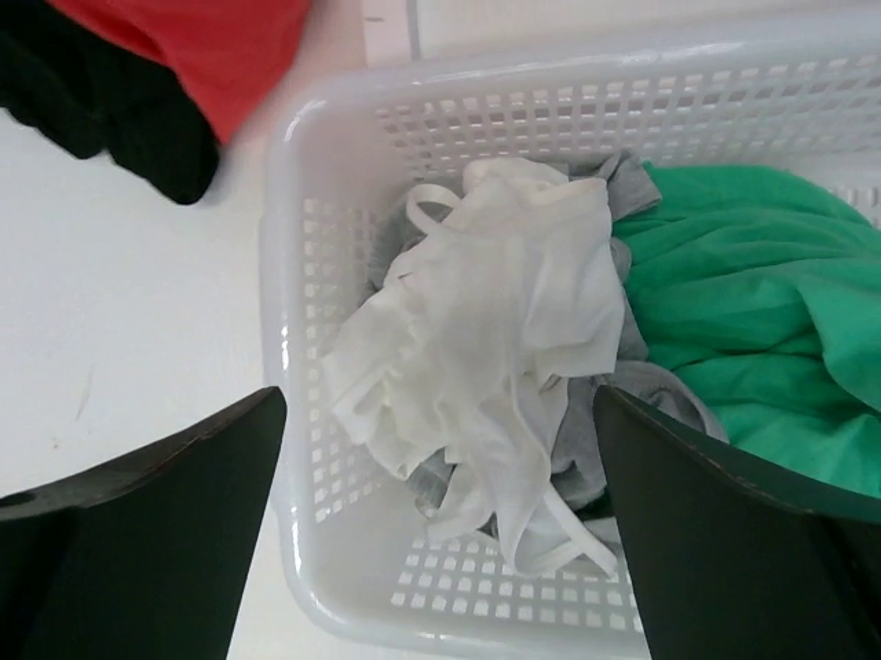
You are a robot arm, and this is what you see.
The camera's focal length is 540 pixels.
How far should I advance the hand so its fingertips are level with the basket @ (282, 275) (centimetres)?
10.2 cm
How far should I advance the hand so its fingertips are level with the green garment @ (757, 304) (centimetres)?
6.2 cm
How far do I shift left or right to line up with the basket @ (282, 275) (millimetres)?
74 mm to the left
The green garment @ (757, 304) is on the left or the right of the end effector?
Right
